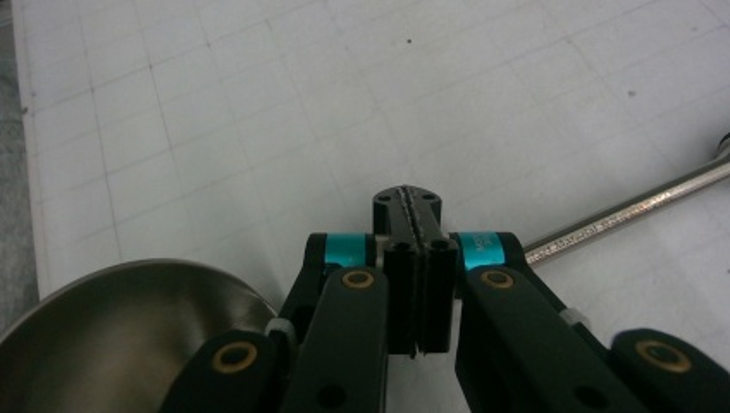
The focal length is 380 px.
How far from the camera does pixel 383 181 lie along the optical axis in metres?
0.119

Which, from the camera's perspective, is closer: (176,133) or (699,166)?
(699,166)

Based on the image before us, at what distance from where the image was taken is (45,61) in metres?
0.150

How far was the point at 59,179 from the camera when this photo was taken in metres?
0.131

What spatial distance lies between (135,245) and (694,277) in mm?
165

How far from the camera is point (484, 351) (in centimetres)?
6.2

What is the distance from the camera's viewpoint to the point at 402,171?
4.70 inches

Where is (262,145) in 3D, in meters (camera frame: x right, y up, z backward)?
(-0.035, 0.021, -0.128)

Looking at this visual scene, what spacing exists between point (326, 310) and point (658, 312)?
0.094m

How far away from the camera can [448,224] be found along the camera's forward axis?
4.42 inches

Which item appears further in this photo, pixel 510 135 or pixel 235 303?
pixel 510 135

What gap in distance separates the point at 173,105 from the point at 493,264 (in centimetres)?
12.4

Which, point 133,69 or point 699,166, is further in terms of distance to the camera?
point 133,69

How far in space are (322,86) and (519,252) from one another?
9.0cm

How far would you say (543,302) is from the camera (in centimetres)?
6.1

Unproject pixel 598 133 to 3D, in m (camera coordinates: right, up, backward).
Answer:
(0.074, 0.023, -0.117)

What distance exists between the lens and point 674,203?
108 mm
